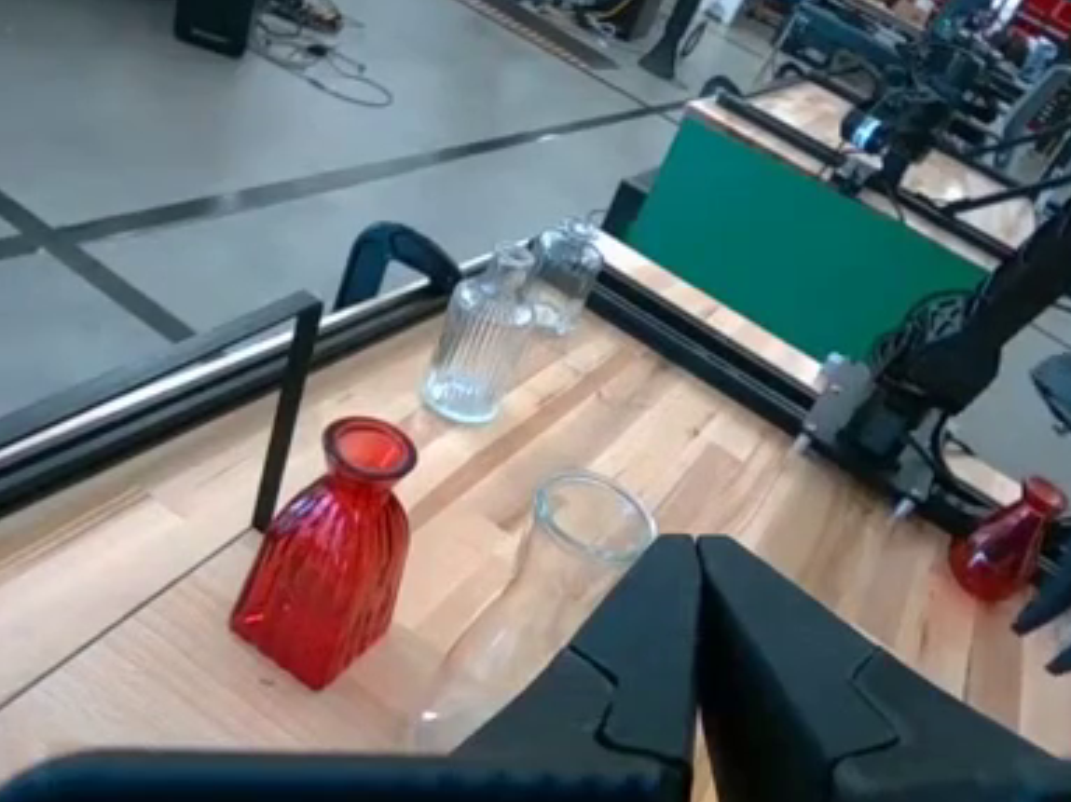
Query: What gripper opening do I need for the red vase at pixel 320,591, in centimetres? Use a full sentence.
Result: Width-wise, the red vase at pixel 320,591 comes in at 5.6 cm.
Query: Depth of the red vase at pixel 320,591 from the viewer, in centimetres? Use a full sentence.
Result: In camera coordinates, the red vase at pixel 320,591 has a depth of 37.2 cm.
